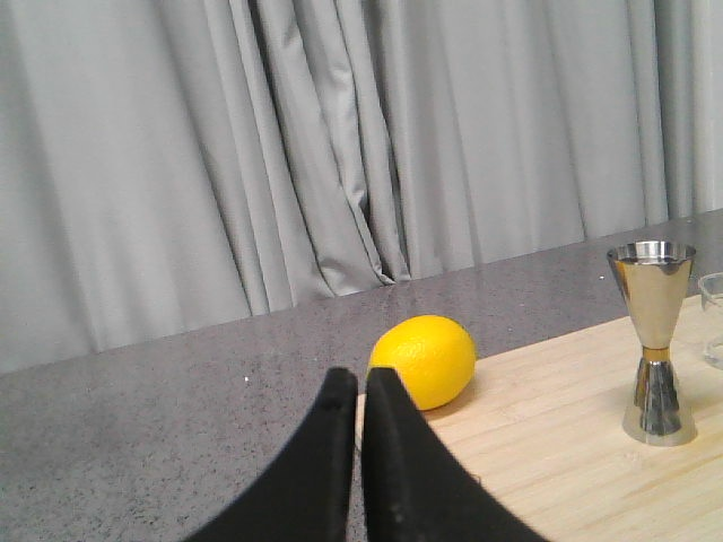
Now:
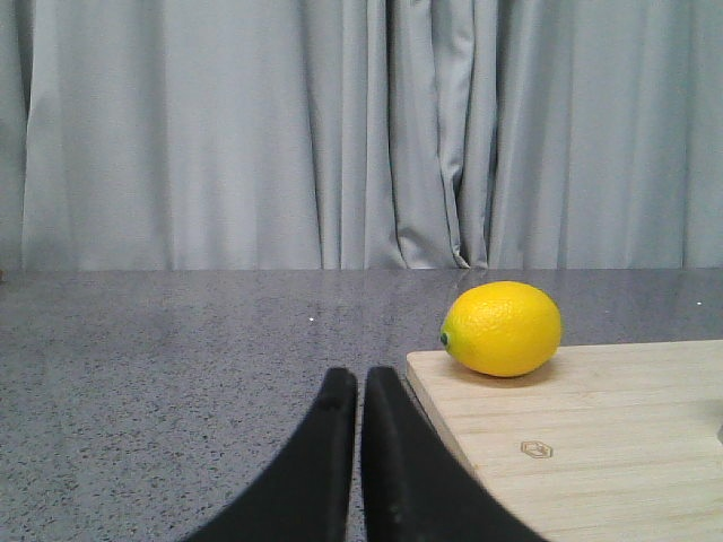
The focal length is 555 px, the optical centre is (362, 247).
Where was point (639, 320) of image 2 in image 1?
[551, 307]
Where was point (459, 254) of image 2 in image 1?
[381, 272]
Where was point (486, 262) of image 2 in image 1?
[408, 274]
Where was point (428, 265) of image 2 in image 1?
[355, 289]
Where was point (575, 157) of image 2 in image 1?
[469, 158]
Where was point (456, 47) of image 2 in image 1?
[336, 80]
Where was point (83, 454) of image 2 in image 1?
out of view
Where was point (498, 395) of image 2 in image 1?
hidden
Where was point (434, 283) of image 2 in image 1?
[362, 309]
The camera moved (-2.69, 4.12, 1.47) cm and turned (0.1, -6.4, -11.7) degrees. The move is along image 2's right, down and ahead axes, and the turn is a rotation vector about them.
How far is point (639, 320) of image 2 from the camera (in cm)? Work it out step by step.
Same point in image 1: (551, 307)
Lens distortion: small
Without the rotation = (551, 307) rotated by (-0.1, 6.4, 11.7) degrees = (606, 356)
Disparity in y = 356 − 320 = 36 px
Pixels from centre = 356 − 247 = 109 px
Depth = (focal length × move down − pixels from centre × move ahead) / disparity = (555 × 4.12 − 109 × 1.47) / 36 = (2286.6 − 160.23) / 36 = 2126.37 / 36 = 59.1 cm
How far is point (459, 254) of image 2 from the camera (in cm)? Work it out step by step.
Same point in image 1: (381, 272)
Lens distortion: small
Without the rotation = (381, 272) rotated by (-0.1, 6.4, 11.7) degrees = (437, 283)
Disparity in y = 283 − 254 = 29 px
Pixels from centre = 283 − 247 = 36 px
Depth = (focal length × move down − pixels from centre × move ahead) / disparity = (555 × 4.12 − 36 × 1.47) / 29 = (2286.6 − 52.92) / 29 = 2233.68 / 29 = 77.0 cm
